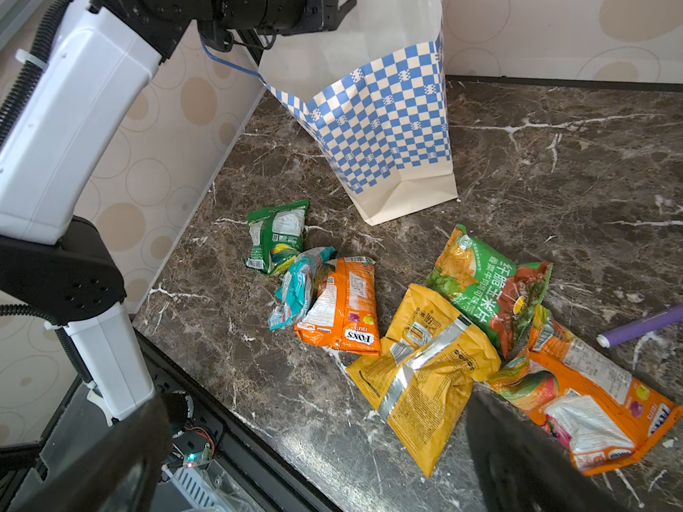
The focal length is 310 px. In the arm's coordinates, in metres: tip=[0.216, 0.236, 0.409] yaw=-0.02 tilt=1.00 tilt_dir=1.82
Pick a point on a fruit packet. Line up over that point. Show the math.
Fruit packet: at (497, 289)
Going straight down, the gripper lands at: (429, 413)
Error right in the picture ≈ 0.103 m
Error up in the picture ≈ 0.135 m
Picture right, in the arm's axes = (cos(yaw), sin(yaw)) = (cos(-0.02), sin(-0.02)) = (1.000, -0.020)
Picture up, in the arm's axes = (-sin(yaw), cos(yaw)) = (0.020, 1.000)
Move = error right × picture right + error up × picture up = 0.103 × (1.000, -0.020) + 0.135 × (0.020, 1.000) = (0.106, 0.133) m
Goal = tip + move = (0.216, 0.236) + (0.106, 0.133) = (0.322, 0.369) m
Length of the move = √(0.106² + 0.133²) = 0.170 m
Lined up already (within 0.02 m)? 0.170 ≥ 0.02, so no
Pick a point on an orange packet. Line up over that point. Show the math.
Orange packet: at (339, 324)
Going straight down, the gripper lands at: (429, 413)
Error right in the picture ≈ -0.112 m
Error up in the picture ≈ 0.109 m
Picture right, in the arm's axes = (cos(yaw), sin(yaw)) = (cos(-0.02), sin(-0.02)) = (1.000, -0.020)
Picture up, in the arm's axes = (-sin(yaw), cos(yaw)) = (0.020, 1.000)
Move = error right × picture right + error up × picture up = -0.112 × (1.000, -0.020) + 0.109 × (0.020, 1.000) = (-0.110, 0.111) m
Goal = tip + move = (0.216, 0.236) + (-0.110, 0.111) = (0.106, 0.347) m
Length of the move = √((-0.110)² + 0.111²) = 0.156 m
Lined up already (within 0.02 m)? 0.156 ≥ 0.02, so no
